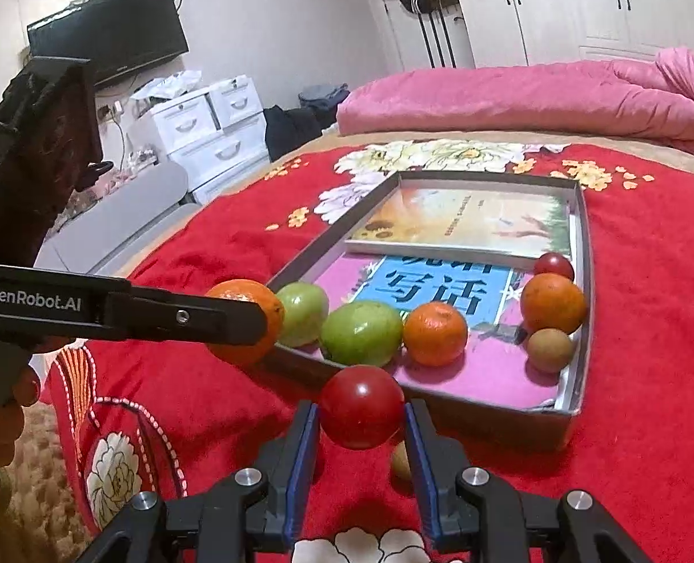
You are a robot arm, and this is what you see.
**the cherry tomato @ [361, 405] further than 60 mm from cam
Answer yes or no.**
yes

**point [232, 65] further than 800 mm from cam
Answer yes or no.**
yes

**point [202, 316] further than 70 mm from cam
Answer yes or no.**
yes

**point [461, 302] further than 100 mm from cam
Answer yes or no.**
yes

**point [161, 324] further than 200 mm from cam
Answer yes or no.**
no

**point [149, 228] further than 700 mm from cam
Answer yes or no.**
yes

